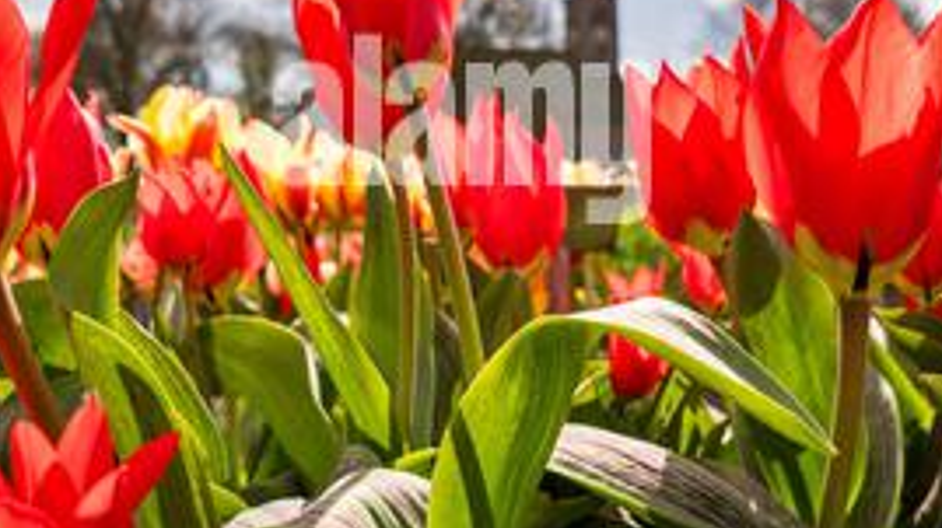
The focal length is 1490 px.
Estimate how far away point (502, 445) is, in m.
0.394
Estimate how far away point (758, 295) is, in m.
0.498
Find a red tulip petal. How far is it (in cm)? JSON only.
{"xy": [68, 29], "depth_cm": 37.0}
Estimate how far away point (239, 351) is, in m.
0.535
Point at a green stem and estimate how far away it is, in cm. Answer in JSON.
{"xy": [838, 459], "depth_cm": 38.0}
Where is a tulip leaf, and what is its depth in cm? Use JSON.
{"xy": [541, 410], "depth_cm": 39.2}
